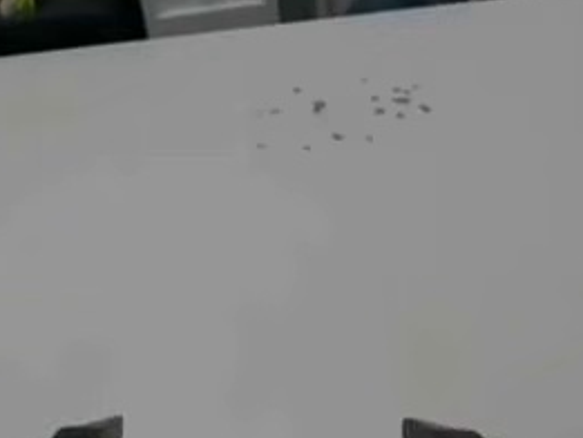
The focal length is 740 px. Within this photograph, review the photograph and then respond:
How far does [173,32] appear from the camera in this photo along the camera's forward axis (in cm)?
161.5

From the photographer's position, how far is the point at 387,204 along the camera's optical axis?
0.412 meters

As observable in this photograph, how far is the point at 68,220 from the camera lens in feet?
1.408

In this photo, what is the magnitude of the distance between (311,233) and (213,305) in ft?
0.234

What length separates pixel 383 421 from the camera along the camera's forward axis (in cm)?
29.4

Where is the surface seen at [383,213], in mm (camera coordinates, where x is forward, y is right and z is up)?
(405, 48, 3)

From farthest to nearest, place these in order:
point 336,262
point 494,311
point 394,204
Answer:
1. point 394,204
2. point 336,262
3. point 494,311

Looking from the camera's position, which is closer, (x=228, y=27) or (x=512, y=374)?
(x=512, y=374)

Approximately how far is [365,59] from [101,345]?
0.314 meters

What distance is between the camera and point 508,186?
415mm

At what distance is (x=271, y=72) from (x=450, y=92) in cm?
13.3

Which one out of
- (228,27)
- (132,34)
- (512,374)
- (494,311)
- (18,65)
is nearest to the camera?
(512,374)

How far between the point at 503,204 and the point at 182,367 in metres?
0.192

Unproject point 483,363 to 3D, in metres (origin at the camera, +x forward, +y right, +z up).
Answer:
(0.315, 0.080, -0.061)

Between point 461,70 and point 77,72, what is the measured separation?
11.75 inches

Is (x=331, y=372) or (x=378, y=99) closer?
(x=331, y=372)

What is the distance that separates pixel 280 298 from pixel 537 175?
6.49 inches

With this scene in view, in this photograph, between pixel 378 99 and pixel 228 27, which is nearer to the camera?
pixel 378 99

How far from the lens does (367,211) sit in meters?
0.408

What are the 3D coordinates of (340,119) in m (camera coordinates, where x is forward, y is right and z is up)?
(0.490, 0.031, 0.064)

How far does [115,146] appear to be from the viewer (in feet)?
1.616

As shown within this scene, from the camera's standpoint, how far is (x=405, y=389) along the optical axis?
1.004 feet

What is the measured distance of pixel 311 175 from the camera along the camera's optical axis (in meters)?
0.442
